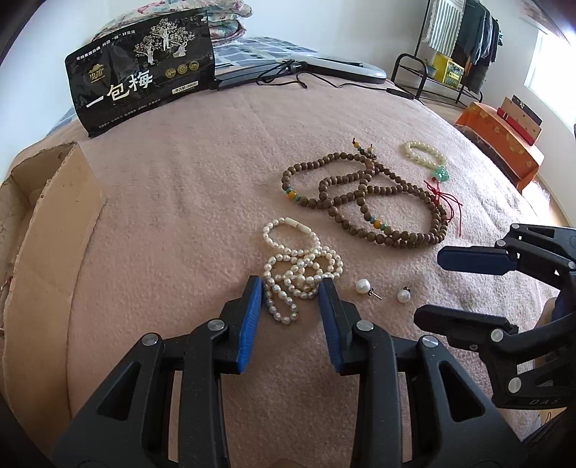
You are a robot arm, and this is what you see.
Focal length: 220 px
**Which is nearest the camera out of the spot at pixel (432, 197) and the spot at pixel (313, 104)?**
The spot at pixel (432, 197)

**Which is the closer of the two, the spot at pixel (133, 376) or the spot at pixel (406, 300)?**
The spot at pixel (133, 376)

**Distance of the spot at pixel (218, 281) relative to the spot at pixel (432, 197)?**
19.2 cm

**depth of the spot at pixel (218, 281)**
12.1 cm

